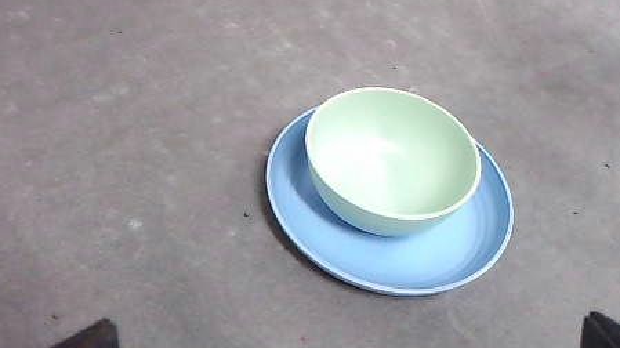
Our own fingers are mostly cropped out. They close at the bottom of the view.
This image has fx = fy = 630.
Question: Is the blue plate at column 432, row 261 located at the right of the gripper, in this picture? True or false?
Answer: True.

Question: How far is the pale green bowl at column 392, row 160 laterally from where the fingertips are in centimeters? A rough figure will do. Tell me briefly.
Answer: Probably 3 cm to the right.

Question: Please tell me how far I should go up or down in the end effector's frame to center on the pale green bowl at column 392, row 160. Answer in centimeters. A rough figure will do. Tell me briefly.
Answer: It's 10 cm down.

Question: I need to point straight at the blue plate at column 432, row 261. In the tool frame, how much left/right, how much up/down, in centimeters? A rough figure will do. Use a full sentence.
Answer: Move the gripper 6 cm to the right and 15 cm down.

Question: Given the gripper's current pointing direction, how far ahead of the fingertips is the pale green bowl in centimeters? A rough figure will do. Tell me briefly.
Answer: Still 40 cm.

